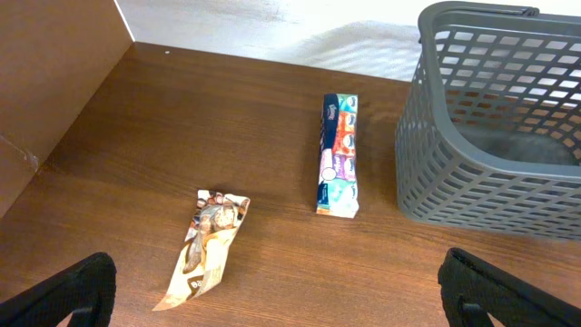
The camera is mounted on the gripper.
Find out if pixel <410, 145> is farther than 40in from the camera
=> nope
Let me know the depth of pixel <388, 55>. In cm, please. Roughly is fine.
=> 70cm
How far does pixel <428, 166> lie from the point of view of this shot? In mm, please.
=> 388mm
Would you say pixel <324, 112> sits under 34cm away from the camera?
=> nope
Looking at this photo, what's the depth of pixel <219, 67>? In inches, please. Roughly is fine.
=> 30in
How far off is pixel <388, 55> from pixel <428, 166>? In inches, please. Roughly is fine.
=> 16in
